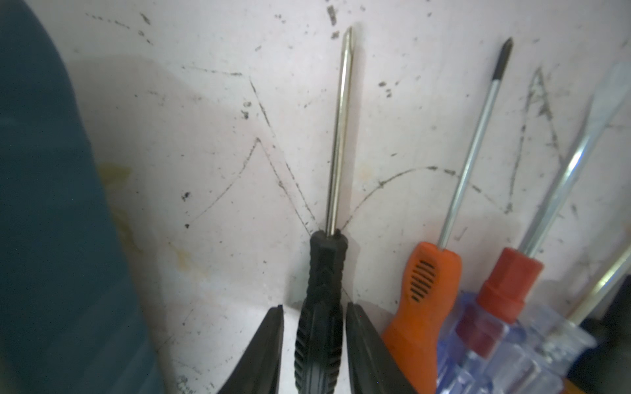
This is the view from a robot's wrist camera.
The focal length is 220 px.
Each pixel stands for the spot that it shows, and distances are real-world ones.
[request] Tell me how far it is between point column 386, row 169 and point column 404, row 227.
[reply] 2.4 centimeters
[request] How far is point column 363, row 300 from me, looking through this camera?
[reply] 10.0 centimeters
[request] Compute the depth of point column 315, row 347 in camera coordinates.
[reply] 9.1 centimeters
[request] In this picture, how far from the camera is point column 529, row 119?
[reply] 8.2 centimeters
